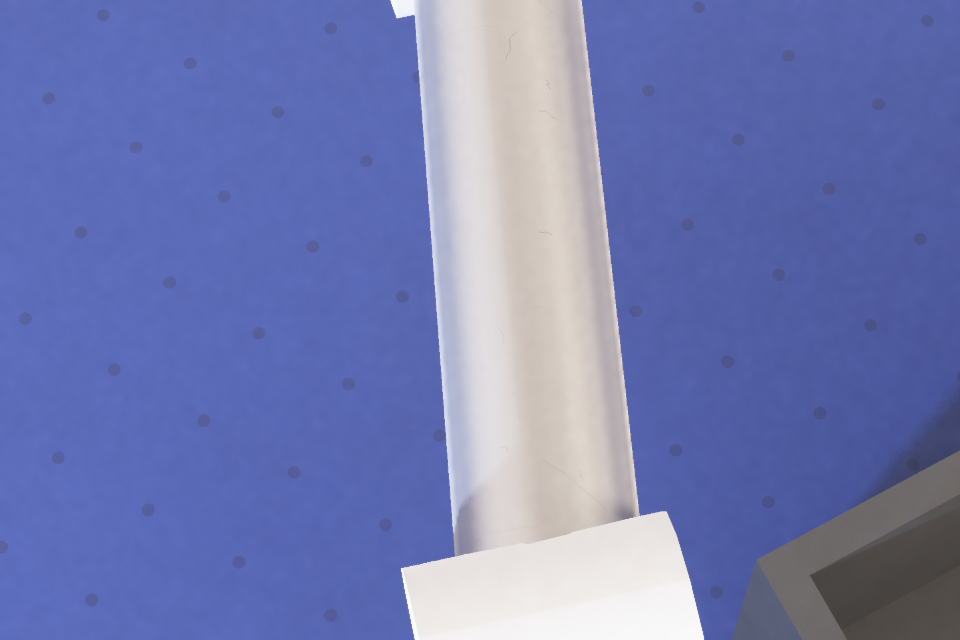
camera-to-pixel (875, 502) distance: 1.22m
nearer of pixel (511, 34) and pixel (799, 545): pixel (511, 34)
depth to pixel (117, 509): 1.40m
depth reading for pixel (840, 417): 1.41m
